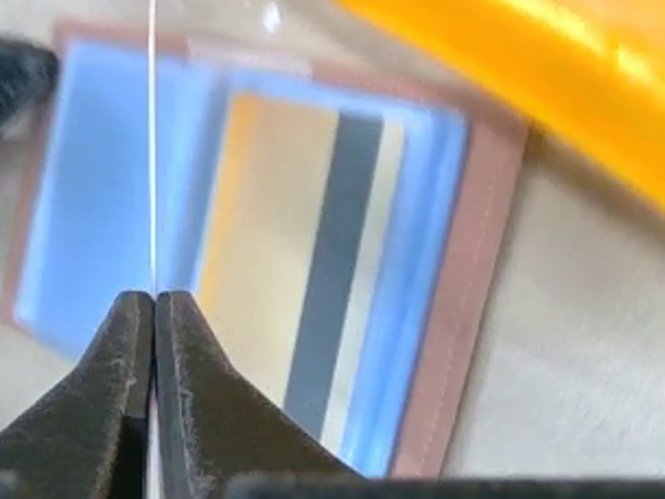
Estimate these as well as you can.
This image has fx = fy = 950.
- Find the depth of the point at (25, 366). Tell me briefly.
- The camera is 12.2 in from the point at (25, 366).
- is the thin card seen at (154, 110) further away than 21 in from cam
Write 1 for yes and 0 for no.
- 0
- What's the 3D distance the thin card seen at (154, 110) to the point at (351, 366)? Tell me briefly.
- ~3.8 in
- Give me the range from the camera to the point at (637, 198). Tell me briefly.
- Looks like 8.5 in.
- Does the point at (351, 366) lie beyond 5.2 in of the camera? Write 1 for yes and 0 for no.
- 1
- What distance separates the point at (88, 228) from the camera? Tell me briefly.
- Looks like 11.5 in.
- What depth does the camera see the point at (497, 392) at? Tell me briefly.
- About 9.1 in from the camera.
- Is the point at (510, 279) less than 5 in from the camera? Write 1 for yes and 0 for no.
- 0
